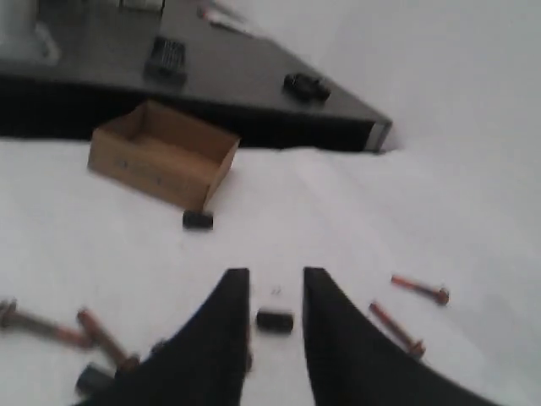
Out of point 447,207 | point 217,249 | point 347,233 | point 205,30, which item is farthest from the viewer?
point 205,30

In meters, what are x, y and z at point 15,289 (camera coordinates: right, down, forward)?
(-0.166, 0.068, 0.274)

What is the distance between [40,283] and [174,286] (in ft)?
0.295

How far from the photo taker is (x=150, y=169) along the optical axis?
0.384 m

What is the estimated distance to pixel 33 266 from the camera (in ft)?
0.958

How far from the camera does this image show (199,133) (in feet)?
1.539

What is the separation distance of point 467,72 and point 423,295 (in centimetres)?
51.3

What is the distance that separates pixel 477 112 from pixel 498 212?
0.209 metres

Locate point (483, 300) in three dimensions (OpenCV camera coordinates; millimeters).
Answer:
(222, 121, 441)

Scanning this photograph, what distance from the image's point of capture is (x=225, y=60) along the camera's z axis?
0.746 metres

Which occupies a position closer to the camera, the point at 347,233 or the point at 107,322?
the point at 107,322

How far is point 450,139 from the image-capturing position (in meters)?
0.779

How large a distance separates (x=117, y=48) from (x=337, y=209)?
0.398 metres

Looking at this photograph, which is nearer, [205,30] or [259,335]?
[259,335]

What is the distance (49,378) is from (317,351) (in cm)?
22.7

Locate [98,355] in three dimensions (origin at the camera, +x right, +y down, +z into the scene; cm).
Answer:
(-10.6, 10.5, 26.0)

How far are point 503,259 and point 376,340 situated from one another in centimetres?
52.4

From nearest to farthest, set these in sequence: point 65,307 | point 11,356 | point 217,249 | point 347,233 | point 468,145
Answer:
point 11,356 → point 65,307 → point 217,249 → point 347,233 → point 468,145

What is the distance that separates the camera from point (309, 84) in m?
0.755

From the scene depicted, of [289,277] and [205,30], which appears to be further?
[205,30]

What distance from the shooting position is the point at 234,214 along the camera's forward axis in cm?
41.3

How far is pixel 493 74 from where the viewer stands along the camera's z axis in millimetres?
734

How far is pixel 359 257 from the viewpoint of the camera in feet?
1.405
